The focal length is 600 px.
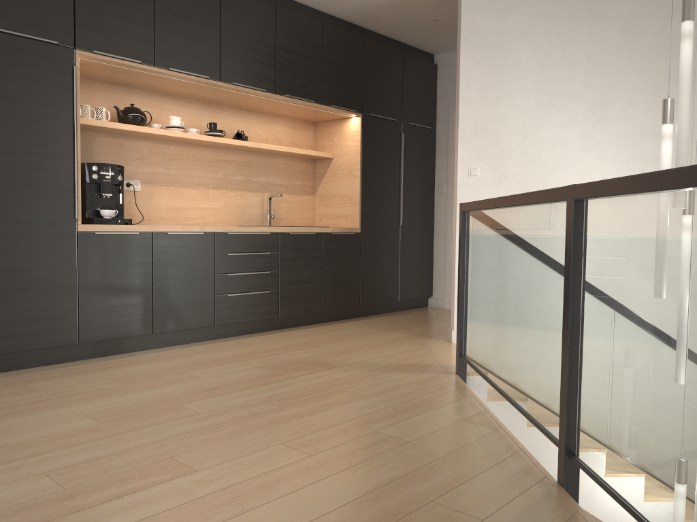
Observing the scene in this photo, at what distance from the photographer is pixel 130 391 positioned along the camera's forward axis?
3.08 m

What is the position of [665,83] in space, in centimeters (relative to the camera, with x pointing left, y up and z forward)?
(-235, 132, 447)

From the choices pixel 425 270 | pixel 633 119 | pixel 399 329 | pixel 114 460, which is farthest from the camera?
pixel 425 270

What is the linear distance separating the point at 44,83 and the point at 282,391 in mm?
2242

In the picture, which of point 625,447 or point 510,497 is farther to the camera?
point 510,497

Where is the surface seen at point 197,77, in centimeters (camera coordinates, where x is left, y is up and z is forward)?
(106, 129, 424)

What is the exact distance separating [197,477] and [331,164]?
13.5 feet

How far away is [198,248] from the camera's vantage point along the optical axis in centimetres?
431

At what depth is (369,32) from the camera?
564 centimetres

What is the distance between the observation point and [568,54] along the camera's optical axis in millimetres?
4426

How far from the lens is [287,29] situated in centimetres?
483

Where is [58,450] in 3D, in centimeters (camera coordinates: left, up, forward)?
(109, -71, 227)

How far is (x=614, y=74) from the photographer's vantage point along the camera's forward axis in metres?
4.45

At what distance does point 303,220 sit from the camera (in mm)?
5877

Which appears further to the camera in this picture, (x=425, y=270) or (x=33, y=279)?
(x=425, y=270)

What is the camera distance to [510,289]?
8.69 ft

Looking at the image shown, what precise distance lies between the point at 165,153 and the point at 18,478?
316 centimetres

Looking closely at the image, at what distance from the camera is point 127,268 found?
12.9ft

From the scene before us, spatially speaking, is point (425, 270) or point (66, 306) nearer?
point (66, 306)

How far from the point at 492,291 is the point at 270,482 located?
1.44m

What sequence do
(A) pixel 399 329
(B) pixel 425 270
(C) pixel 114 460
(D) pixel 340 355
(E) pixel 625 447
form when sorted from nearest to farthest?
1. (E) pixel 625 447
2. (C) pixel 114 460
3. (D) pixel 340 355
4. (A) pixel 399 329
5. (B) pixel 425 270

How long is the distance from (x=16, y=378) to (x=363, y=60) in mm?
3858

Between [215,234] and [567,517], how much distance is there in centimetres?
323
